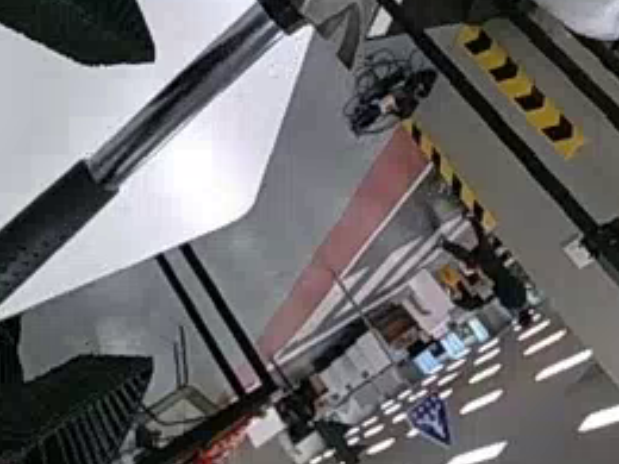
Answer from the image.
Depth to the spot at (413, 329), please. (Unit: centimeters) About 1013.2 cm from the camera.
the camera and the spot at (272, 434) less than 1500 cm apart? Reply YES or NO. YES.
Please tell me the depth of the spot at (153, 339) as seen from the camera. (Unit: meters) I'd say 3.807 m.
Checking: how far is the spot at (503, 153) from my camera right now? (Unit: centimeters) Roughly 246.9 cm.
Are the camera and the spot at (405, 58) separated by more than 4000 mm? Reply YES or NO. NO.
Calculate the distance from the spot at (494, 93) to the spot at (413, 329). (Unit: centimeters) I'd say 821.7 cm.
